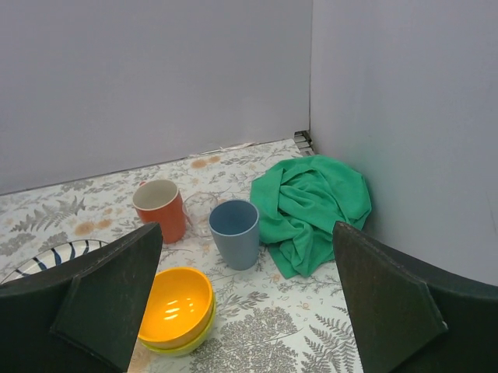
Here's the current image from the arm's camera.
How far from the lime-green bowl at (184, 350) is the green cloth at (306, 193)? It's about 11.6 inches.
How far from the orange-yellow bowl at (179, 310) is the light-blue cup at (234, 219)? It's about 6.3 inches.
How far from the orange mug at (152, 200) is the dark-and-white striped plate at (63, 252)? It's about 6.8 inches.
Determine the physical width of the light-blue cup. I'd say 2.7 inches.
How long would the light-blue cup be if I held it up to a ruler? It measures roughly 4.5 inches.
